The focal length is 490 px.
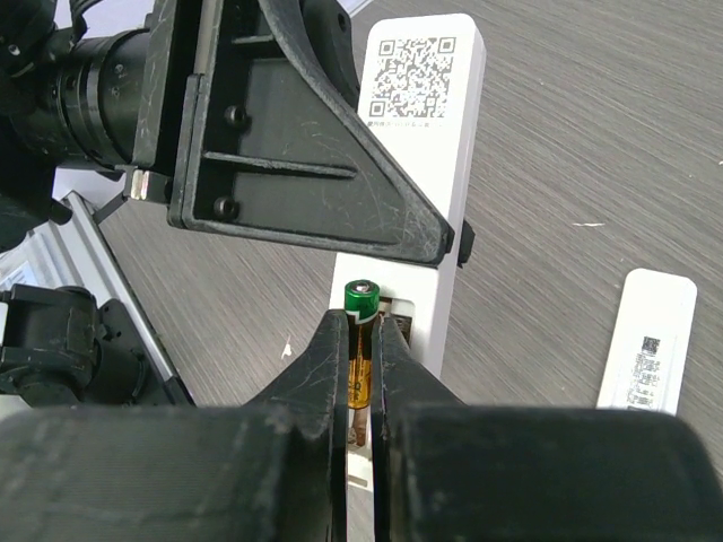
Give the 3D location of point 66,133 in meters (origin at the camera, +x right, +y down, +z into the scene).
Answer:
(-0.120, -0.056, 0.200)

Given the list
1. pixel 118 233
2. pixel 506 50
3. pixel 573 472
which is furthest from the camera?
pixel 118 233

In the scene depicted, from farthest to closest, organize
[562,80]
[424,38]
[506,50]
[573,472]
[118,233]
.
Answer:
[118,233] → [506,50] → [562,80] → [424,38] → [573,472]

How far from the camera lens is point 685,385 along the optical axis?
0.34 meters

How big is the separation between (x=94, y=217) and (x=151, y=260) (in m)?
0.14

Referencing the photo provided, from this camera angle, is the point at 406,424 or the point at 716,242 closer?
the point at 406,424

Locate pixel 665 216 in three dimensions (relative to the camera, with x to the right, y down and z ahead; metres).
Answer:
(0.257, -0.046, 0.403)

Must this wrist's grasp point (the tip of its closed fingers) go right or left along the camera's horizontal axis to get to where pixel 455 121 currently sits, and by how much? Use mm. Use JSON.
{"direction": "right", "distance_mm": 27}

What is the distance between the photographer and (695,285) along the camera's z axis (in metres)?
0.37

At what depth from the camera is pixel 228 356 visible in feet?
1.56

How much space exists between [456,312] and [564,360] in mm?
95

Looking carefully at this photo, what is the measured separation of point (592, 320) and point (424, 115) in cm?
30.2

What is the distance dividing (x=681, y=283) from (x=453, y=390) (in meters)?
0.19

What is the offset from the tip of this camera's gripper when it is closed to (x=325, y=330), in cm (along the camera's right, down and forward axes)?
(-1.0, -0.2, -2.2)

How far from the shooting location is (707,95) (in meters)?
0.44

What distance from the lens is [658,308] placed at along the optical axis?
0.35m

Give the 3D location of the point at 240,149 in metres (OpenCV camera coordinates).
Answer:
(-0.041, -0.041, 0.164)

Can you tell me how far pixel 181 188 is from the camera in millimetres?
156

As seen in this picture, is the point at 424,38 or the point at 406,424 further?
the point at 424,38

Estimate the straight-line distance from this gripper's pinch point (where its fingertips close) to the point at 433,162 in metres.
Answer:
0.05

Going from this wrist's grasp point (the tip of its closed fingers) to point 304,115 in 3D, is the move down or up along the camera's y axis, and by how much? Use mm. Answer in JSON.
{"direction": "up", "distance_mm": 67}

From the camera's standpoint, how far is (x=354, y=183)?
5.84 inches

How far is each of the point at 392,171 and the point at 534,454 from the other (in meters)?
0.12

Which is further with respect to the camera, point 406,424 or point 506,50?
point 506,50

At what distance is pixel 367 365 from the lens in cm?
13.6

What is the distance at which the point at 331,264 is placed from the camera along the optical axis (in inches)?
19.12

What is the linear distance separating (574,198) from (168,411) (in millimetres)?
458
